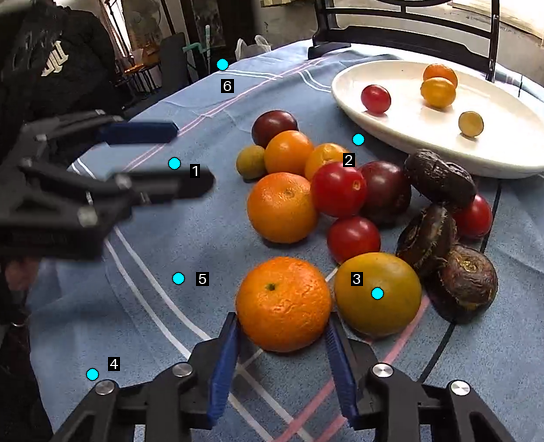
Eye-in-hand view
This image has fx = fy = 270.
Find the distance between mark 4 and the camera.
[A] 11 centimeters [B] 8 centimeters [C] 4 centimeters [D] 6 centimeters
A
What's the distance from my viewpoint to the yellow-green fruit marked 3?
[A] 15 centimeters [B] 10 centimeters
B
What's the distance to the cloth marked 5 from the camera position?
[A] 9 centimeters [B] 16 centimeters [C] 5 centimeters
B
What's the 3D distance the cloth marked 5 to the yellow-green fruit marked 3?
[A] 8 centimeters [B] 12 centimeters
B
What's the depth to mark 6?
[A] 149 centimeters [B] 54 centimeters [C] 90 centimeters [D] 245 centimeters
A
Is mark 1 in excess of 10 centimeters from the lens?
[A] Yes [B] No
A
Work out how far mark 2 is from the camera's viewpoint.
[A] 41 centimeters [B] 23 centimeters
B
